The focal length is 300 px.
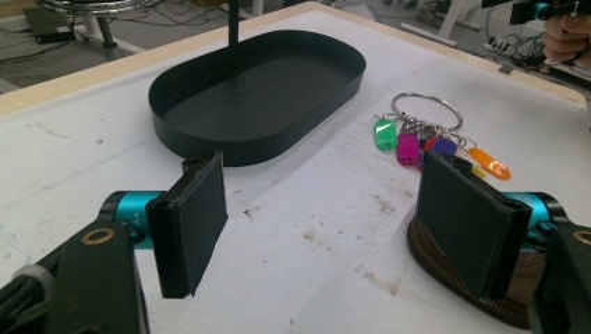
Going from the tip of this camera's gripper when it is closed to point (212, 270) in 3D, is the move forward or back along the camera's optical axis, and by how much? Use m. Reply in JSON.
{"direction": "forward", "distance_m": 0.086}

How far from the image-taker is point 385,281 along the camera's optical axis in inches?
8.26

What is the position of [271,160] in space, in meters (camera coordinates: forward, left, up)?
(0.282, 0.023, 0.006)

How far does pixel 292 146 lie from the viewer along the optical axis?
0.987ft

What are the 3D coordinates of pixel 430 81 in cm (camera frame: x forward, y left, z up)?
(45.3, -20.2, 12.9)

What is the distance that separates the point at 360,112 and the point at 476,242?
0.300m

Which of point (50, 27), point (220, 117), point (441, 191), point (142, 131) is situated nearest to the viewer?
point (441, 191)

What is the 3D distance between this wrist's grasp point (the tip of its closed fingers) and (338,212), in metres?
0.141

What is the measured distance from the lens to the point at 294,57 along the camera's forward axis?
17.64 inches

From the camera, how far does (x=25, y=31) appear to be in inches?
67.84

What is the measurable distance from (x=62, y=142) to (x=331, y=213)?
244mm

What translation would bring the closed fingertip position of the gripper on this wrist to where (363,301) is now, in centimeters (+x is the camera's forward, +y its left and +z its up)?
(8.4, -3.5, -8.1)

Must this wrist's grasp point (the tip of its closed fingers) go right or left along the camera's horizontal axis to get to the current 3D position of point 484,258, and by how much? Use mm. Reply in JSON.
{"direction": "right", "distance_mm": 37}

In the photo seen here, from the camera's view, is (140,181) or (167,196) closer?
(167,196)

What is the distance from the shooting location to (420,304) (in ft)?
0.660

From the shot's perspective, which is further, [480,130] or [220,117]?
[480,130]

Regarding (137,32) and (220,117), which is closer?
(220,117)

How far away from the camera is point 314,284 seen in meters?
0.202

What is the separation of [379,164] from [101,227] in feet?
0.863

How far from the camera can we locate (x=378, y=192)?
0.271 metres

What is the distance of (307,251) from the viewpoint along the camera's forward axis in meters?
0.219

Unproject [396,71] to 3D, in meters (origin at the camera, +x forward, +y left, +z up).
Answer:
(0.462, -0.154, 0.146)

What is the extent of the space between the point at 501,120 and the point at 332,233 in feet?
1.030

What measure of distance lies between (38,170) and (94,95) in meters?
0.114

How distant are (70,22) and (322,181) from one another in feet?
7.052

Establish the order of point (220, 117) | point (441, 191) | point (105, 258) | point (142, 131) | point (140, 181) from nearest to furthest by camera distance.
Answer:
1. point (105, 258)
2. point (441, 191)
3. point (140, 181)
4. point (142, 131)
5. point (220, 117)

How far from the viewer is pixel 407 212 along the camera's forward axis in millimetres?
259
